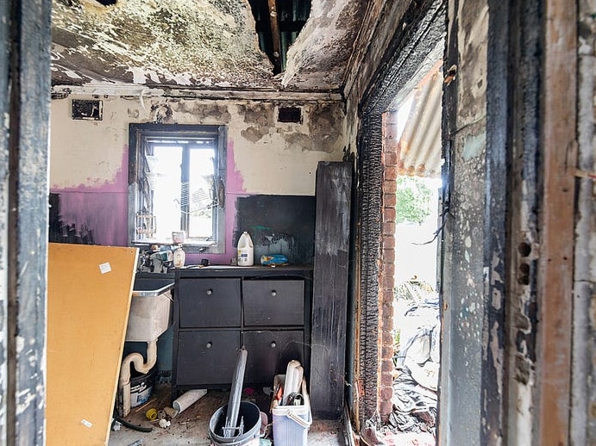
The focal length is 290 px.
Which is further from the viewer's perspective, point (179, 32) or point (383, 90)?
point (179, 32)

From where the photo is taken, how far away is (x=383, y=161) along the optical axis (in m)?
1.90

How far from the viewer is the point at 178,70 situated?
2.27 metres

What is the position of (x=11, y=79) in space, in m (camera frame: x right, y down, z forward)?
(-0.44, -0.22, 0.46)

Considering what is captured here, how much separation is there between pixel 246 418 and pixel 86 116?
273 cm

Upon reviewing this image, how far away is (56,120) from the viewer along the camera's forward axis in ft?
8.42

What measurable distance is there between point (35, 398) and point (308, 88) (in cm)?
252

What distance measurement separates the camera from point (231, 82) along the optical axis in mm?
2434

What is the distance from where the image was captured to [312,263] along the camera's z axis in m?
2.52

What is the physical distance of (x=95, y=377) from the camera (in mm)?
1937

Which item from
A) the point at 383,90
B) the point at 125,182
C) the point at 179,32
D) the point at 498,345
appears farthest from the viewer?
the point at 125,182

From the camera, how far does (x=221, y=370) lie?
7.26 feet

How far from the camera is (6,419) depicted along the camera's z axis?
46 centimetres

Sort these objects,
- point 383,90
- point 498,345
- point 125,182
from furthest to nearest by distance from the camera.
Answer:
point 125,182 > point 383,90 > point 498,345

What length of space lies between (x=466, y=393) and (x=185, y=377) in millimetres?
2119

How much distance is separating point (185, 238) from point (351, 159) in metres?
1.58

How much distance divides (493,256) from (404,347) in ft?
8.34

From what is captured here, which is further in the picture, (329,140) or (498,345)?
(329,140)

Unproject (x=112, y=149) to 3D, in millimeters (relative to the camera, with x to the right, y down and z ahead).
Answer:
(-1625, -649, 2602)

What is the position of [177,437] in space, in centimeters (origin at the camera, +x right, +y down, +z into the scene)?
(-79, 141, 193)

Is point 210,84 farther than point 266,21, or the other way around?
point 210,84

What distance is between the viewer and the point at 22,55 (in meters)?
0.48

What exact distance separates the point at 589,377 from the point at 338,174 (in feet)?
5.82
